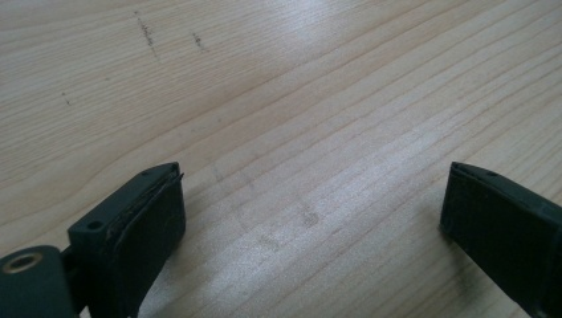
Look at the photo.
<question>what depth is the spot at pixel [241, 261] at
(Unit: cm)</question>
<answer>9.5 cm</answer>
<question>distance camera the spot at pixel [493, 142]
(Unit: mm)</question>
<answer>113 mm</answer>
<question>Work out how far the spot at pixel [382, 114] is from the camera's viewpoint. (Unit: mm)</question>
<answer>120 mm</answer>
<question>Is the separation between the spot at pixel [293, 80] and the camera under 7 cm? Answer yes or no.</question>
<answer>no</answer>
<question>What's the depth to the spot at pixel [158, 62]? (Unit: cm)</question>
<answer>13.7 cm</answer>
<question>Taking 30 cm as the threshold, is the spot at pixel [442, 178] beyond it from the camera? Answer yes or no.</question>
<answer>no</answer>
